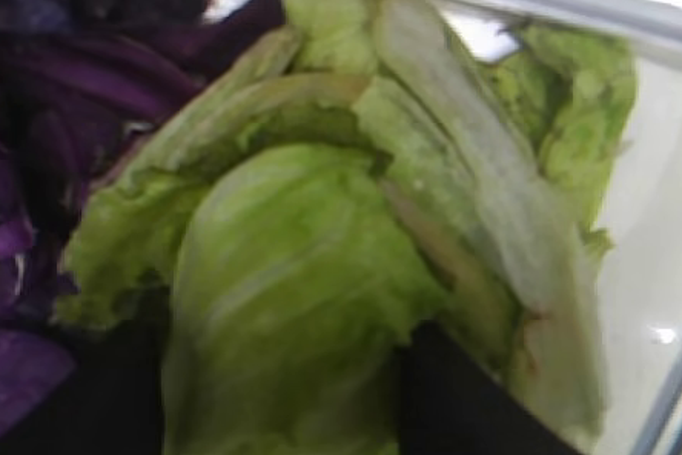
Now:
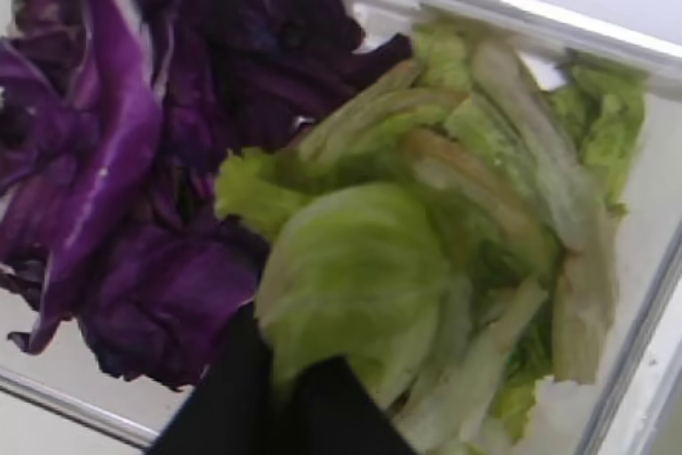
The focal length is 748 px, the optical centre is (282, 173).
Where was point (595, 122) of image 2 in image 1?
[562, 112]
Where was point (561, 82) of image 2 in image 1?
[508, 47]
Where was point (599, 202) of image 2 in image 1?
[572, 235]
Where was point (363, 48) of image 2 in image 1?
[210, 14]
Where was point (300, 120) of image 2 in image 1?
[131, 127]
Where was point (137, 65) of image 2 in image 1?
out of view
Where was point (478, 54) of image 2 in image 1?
[383, 15]
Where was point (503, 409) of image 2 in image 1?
out of view
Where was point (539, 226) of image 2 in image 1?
[487, 277]
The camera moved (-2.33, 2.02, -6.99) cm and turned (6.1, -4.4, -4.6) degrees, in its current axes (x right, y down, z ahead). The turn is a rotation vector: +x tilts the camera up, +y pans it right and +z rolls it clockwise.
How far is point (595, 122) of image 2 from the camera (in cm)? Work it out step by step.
Match in image 1: (562, 112)
Lens distortion: small
Corrected for the turn = (562, 112) rotated by (-6.1, 4.4, 4.6) degrees = (630, 217)
Shift in y = 217 - 122 = 95 px
Pixels from centre = 217 - 173 = 44 px
Depth = (focal length * move down - pixels from centre * move ahead) / shift = (748 * 2.02 - 44 * (-6.99)) / 95 = (1510.96 - (-307.56)) / 95 = 1818.52 / 95 = 19.1 cm
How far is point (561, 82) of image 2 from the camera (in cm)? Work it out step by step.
Match in image 1: (508, 47)
Lens distortion: small
Corrected for the turn = (508, 47) rotated by (-6.1, 4.4, 4.6) degrees = (576, 146)
Shift in y = 146 - 82 = 64 px
Pixels from centre = 146 - 173 = -27 px
Depth = (focal length * move down - pixels from centre * move ahead) / shift = (748 * 2.02 - (-27) * (-6.99)) / 64 = (1510.96 - 188.73) / 64 = 1322.23 / 64 = 20.7 cm
